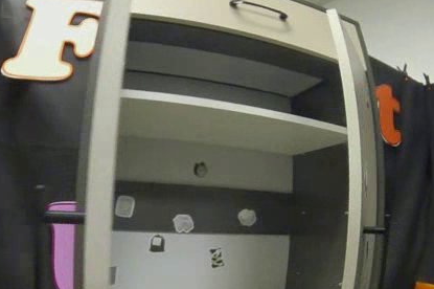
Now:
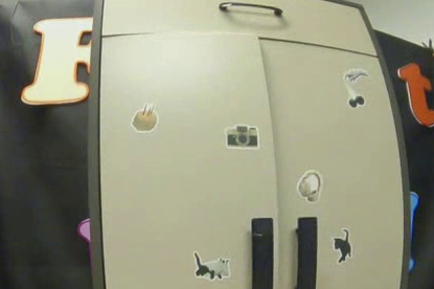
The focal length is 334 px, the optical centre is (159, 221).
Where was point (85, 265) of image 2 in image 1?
[44, 252]
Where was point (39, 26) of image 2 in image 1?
[32, 1]
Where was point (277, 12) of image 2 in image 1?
[283, 16]
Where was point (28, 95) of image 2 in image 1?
[8, 68]
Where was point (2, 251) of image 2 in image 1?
out of view
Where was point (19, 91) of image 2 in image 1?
out of view
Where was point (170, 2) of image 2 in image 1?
out of view
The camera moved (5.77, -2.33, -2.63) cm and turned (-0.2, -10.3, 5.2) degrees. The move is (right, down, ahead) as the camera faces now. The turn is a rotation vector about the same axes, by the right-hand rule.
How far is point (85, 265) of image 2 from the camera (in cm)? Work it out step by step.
Same point in image 1: (44, 252)
Lens distortion: too large to triangulate
Depth: about 80.3 cm
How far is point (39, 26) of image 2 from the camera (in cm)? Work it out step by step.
Same point in image 1: (32, 1)
Lens distortion: too large to triangulate
Depth: about 73.1 cm
